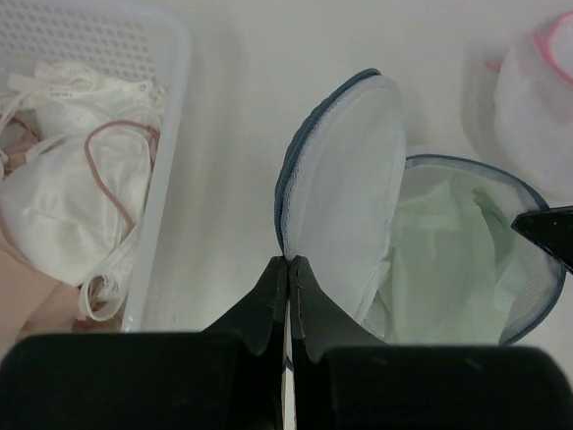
Q1. Need depth of the spot at pixel <337, 325> from the camera. Report lengths in cm. Tell me briefly.
A1. Depth: 8.2 cm.

Q2. depth of the spot at pixel <541, 427>
Report lengths in cm. Tell me briefly.
A2. The depth is 2.9 cm.

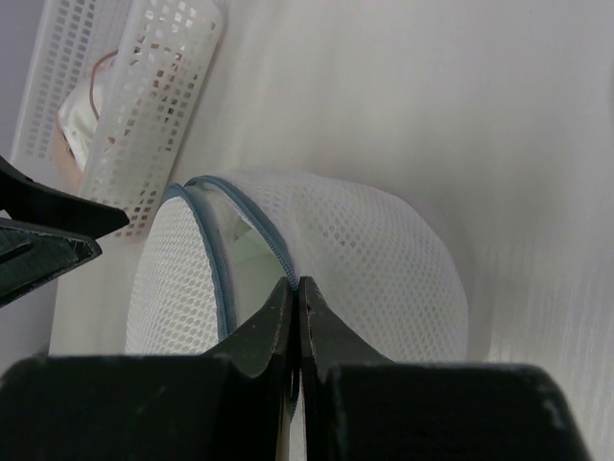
Q3. Need depth of the spot at pixel <91, 207> from the camera. Report lengths in cm. Tell me briefly.
A3. Depth: 30.6 cm.

Q4. depth of the spot at pixel <583, 195>
Report lengths in cm. Tell me briefly.
A4. The depth is 18.9 cm.

